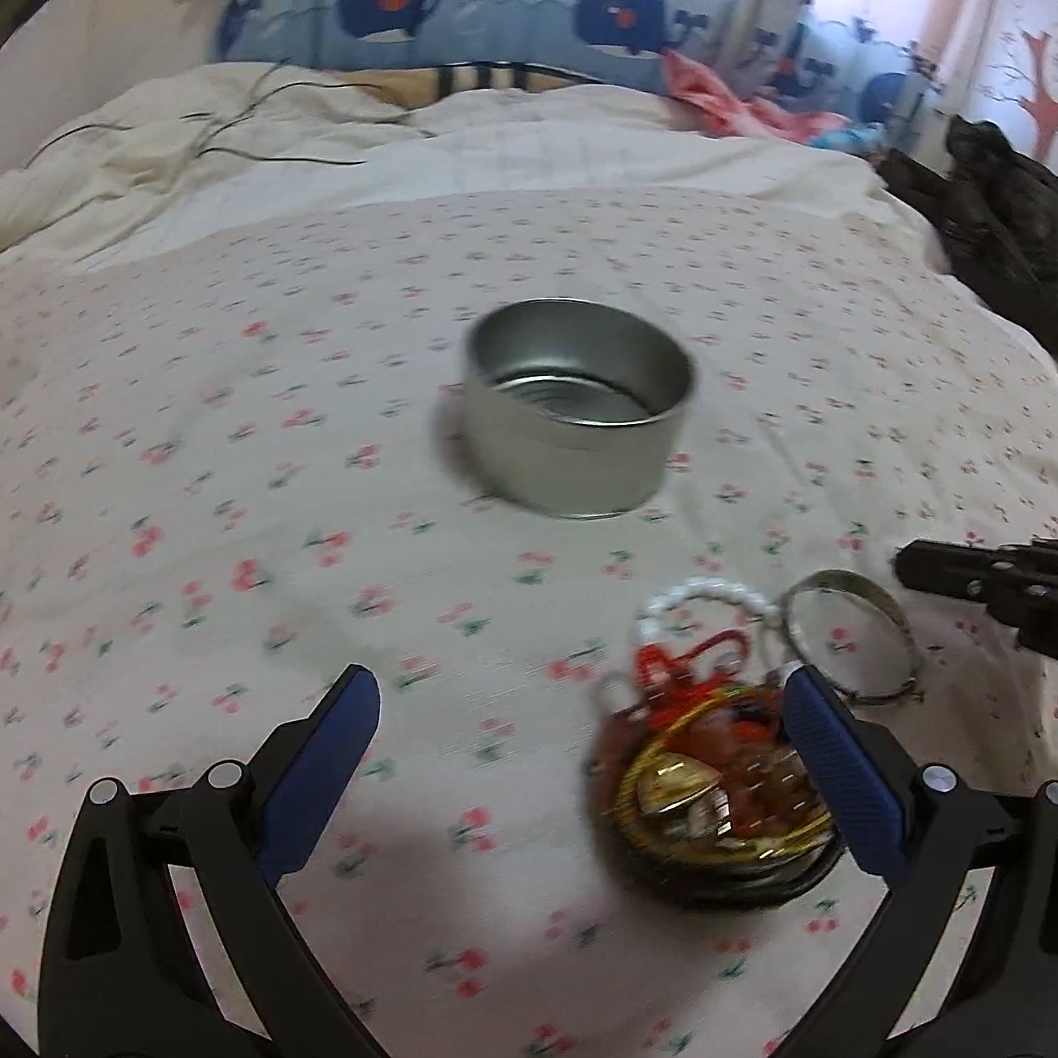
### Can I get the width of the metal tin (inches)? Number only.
3.3

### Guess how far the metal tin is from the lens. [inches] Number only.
9.6

